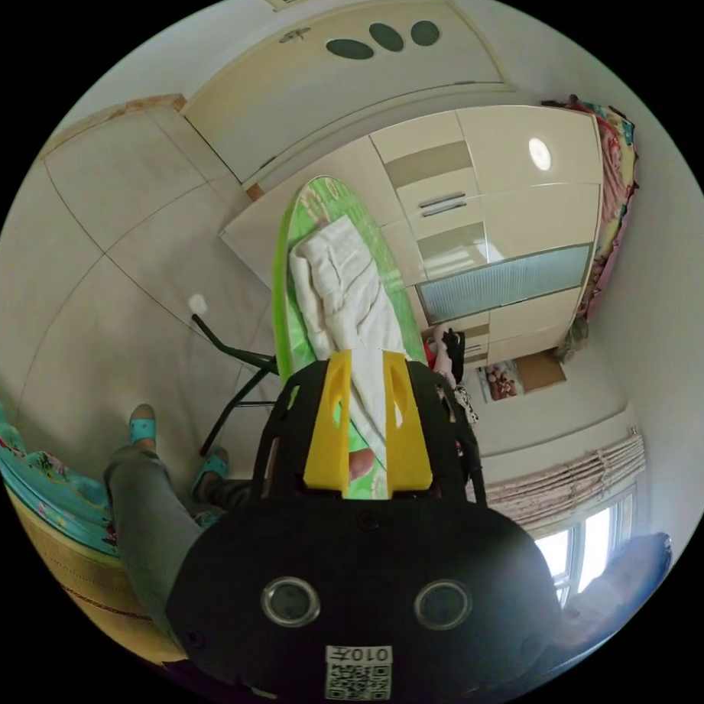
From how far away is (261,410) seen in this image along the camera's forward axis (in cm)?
120.1

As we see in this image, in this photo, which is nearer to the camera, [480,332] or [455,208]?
[455,208]

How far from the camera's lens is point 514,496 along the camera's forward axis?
1535mm

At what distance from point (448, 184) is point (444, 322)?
1.158 metres

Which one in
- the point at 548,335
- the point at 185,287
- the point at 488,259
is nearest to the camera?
the point at 185,287

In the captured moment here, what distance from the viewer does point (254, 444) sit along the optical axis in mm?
1083

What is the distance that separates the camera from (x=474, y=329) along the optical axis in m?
1.866

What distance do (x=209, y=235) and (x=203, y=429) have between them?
3.694ft

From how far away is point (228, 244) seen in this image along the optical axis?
116.3 cm

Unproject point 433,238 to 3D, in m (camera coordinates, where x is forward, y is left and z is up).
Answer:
(1.175, -0.503, 0.705)

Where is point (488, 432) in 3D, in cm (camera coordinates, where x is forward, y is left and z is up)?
(224.7, -170.5, -99.8)

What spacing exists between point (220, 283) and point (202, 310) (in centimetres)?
23.2

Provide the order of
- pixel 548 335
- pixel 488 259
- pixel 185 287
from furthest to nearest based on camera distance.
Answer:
pixel 548 335 → pixel 488 259 → pixel 185 287

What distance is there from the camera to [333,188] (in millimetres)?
447

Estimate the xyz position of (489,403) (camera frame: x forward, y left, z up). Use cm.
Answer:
(241.6, -179.3, -66.3)

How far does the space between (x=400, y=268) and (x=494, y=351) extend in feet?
5.323

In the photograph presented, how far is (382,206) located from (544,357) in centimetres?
287.4

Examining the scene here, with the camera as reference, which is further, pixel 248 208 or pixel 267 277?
pixel 267 277

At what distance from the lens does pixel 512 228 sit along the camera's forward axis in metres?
1.015

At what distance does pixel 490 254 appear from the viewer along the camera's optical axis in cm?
120.6

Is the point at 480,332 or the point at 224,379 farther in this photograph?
the point at 480,332

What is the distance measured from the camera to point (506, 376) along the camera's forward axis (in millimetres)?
2435

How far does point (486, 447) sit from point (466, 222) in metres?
2.438
